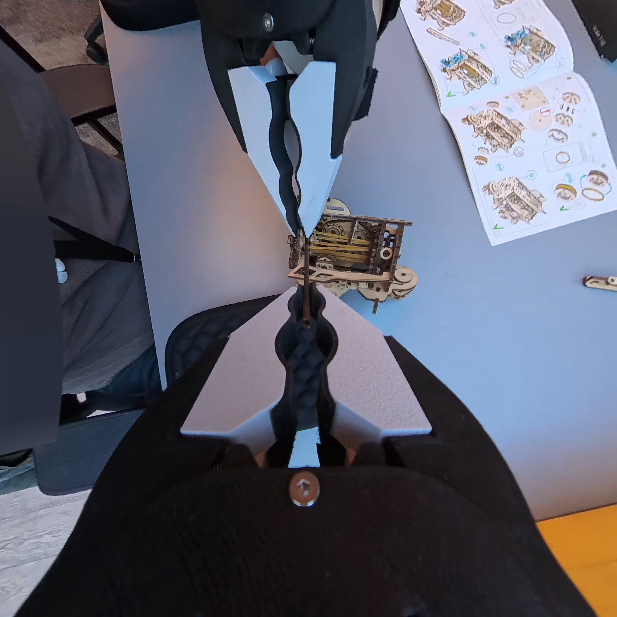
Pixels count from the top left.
Can you measure pixel <227, 308> to pixel <443, 328>? Give it in centimeters. Tell me briefly. -> About 21 centimetres.
please estimate depth for pixel <392, 498>
Give it in centimeters. Tell me briefly. -> 5 centimetres or so.
How far off is pixel <392, 498> from pixel <187, 306>? Give it in centimeters. Tell me briefly. -> About 26 centimetres.
Tell me if pixel <227, 308> is beyond 40 centimetres from the camera. Reply YES or NO. -> NO
Farther one, pixel <194, 372> or pixel <77, 316>? Tell me briefly. -> Pixel <77, 316> lies farther out.
Say the depth of pixel <187, 306>. Give it in centimeters. Tell me briefly. -> It's about 26 centimetres away.
